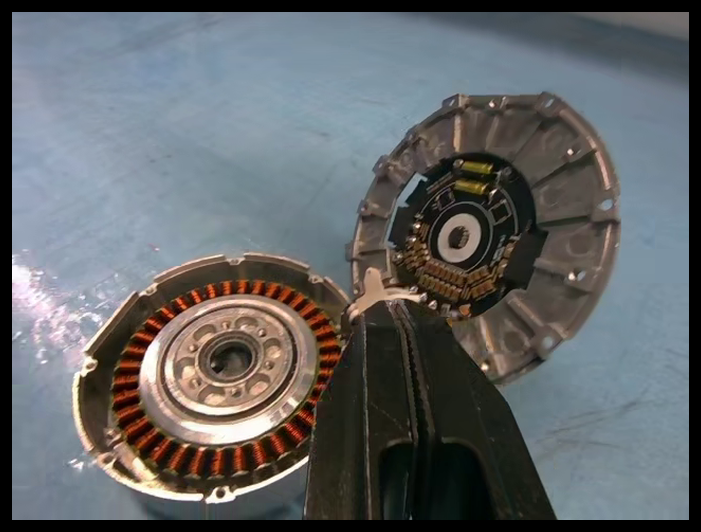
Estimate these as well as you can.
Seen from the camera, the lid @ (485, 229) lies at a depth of 5.2 inches.
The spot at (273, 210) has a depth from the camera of 9.8 inches.
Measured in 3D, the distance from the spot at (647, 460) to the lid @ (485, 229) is 4.4 inches.
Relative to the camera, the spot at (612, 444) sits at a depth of 6.2 inches.
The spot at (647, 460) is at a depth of 6.1 inches.
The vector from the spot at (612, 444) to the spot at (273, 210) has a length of 7.8 inches.
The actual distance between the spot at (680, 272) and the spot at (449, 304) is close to 6.7 inches.
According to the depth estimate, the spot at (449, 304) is 5.3 inches from the camera.
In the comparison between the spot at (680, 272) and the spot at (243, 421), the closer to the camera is the spot at (243, 421).
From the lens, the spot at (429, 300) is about 5.6 inches away.
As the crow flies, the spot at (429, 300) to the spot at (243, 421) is 2.8 inches.
